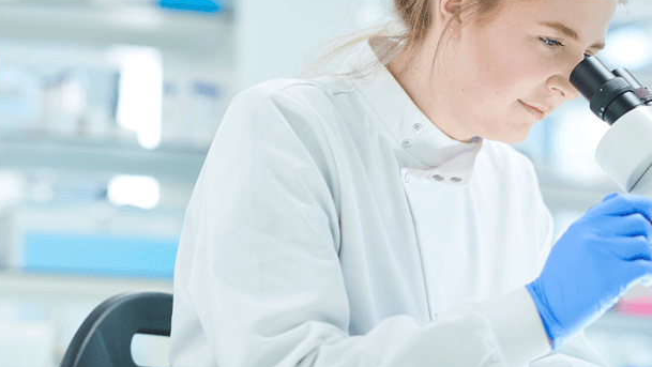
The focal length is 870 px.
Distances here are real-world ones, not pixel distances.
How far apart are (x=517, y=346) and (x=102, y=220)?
2.17 m

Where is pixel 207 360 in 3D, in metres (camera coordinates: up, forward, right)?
(-0.25, 1.21, -0.17)

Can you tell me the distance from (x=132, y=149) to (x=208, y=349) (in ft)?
5.59

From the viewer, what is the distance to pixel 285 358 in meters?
0.96

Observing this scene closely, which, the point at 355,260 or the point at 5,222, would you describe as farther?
the point at 5,222

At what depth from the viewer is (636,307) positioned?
3163 mm

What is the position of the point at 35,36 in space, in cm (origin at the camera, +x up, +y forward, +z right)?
(49, 293, -96)

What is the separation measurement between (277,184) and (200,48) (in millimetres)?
2011

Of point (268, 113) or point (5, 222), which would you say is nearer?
point (268, 113)

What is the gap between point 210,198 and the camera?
1150 mm

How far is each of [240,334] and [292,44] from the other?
6.30 ft

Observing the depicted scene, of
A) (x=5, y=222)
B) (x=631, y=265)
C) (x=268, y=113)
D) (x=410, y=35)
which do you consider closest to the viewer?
(x=631, y=265)

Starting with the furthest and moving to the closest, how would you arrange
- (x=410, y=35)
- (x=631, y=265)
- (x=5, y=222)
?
(x=5, y=222) → (x=410, y=35) → (x=631, y=265)

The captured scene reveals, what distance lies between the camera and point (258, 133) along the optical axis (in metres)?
1.15

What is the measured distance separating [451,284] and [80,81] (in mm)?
1797

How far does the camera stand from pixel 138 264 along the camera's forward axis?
282 centimetres

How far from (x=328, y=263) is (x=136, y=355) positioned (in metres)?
2.10

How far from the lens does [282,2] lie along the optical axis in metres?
2.82

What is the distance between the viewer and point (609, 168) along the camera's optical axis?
3.39 ft

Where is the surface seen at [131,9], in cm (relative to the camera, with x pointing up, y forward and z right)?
(56, 285, -63)

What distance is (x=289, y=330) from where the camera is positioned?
1.00 metres

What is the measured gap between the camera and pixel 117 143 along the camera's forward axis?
2809mm

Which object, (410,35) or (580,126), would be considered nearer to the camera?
(410,35)
